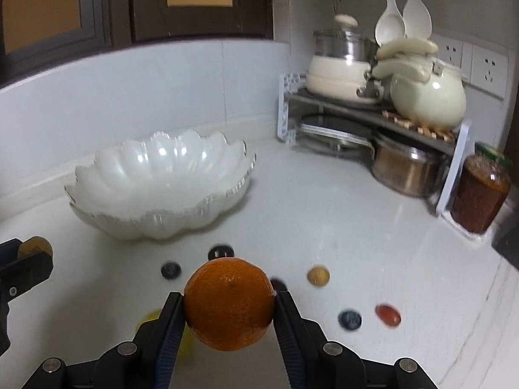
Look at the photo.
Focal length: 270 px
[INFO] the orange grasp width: 4 cm.
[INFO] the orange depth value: 11 cm.
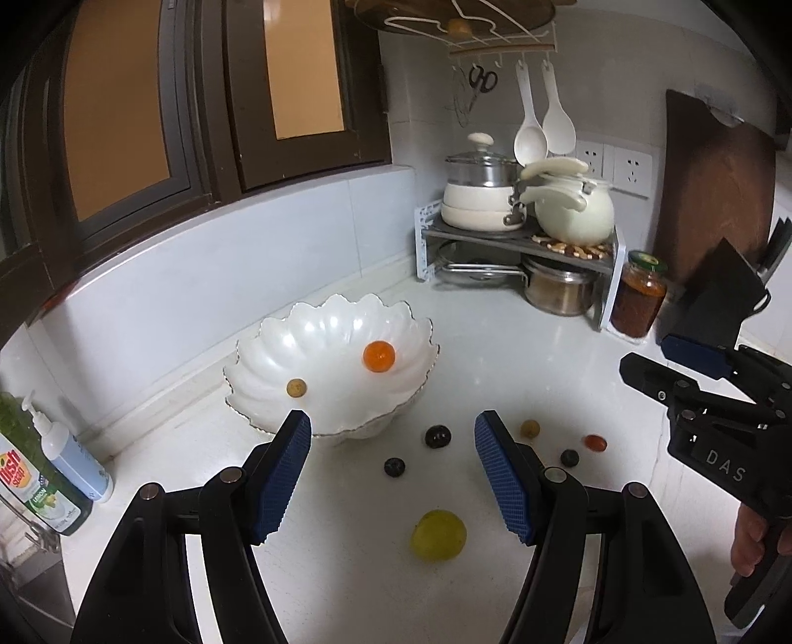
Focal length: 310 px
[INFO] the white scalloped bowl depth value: 45 cm.
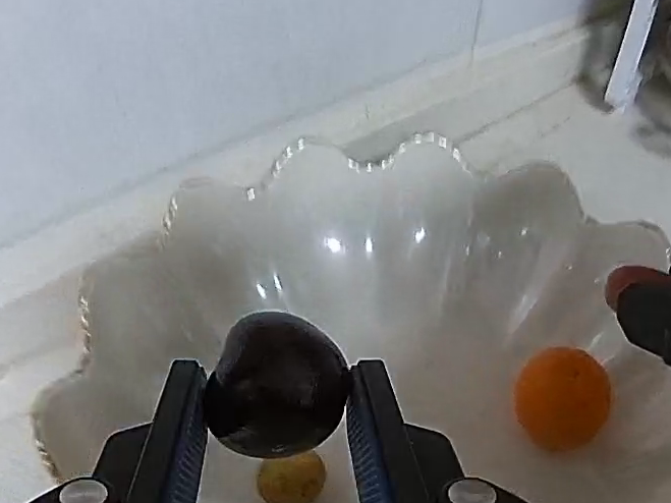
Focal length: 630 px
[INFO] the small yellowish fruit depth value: 23 cm.
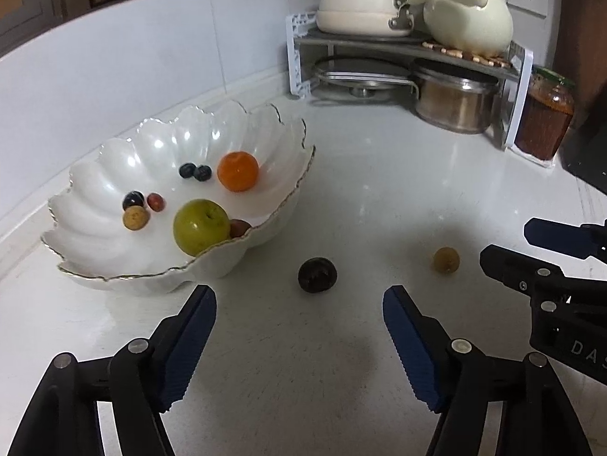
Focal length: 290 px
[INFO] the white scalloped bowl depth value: 32 cm.
